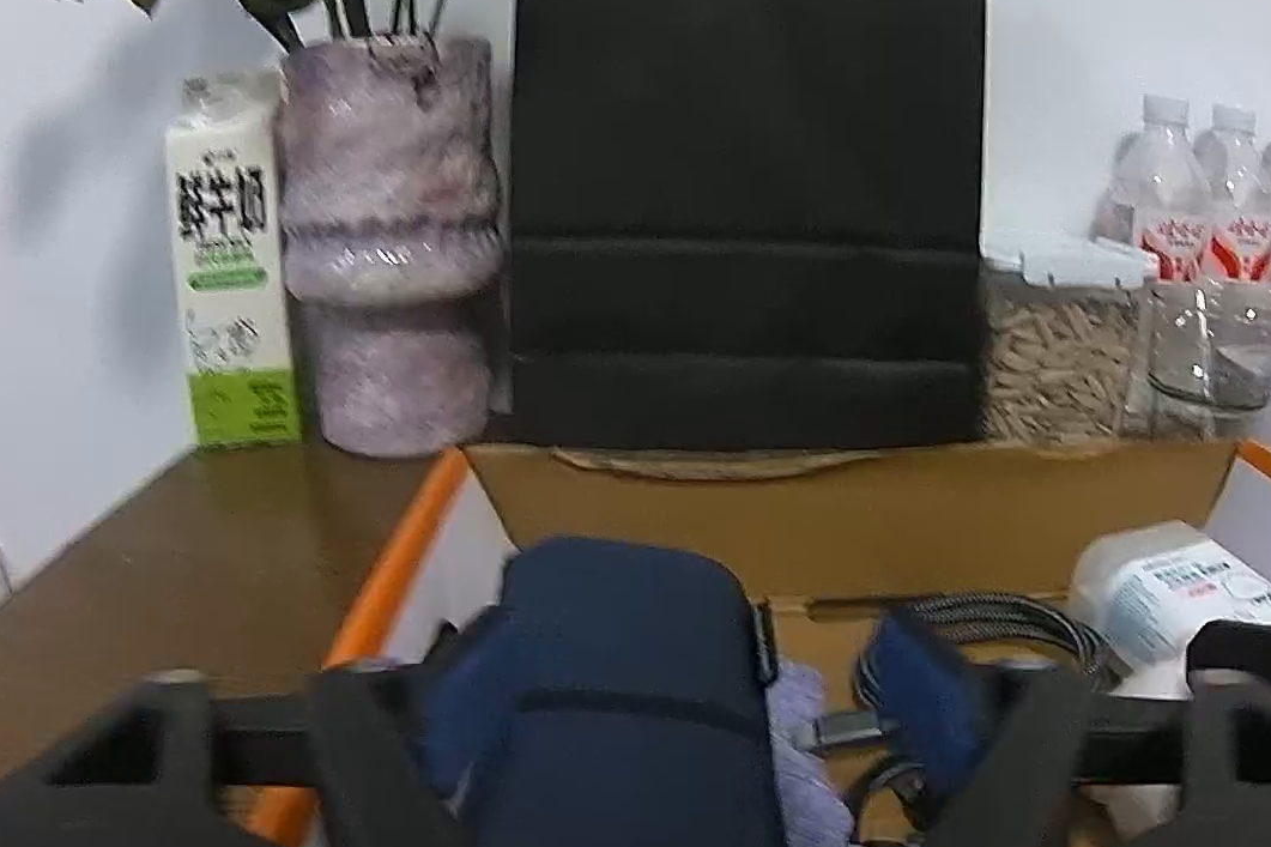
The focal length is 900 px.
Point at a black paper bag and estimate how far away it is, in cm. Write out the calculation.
Pixel: (750, 164)
Opposite edges: (510, 164), (982, 170)
Apparent size = √((982 - 510)² + (170 - 164)²) = 472 px
True size ≈ 25.0 cm
Depth = focal length · true size / apparent size = 900 · 25.0 / 472 = 47.7 cm
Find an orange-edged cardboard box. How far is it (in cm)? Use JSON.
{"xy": [852, 518], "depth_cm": 33.7}
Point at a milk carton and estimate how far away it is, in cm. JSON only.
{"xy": [229, 272], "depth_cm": 48.7}
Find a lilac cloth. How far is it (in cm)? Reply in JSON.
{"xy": [805, 768], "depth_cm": 23.0}
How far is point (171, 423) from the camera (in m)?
0.62
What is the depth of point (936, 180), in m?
0.45
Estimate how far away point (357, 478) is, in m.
0.47
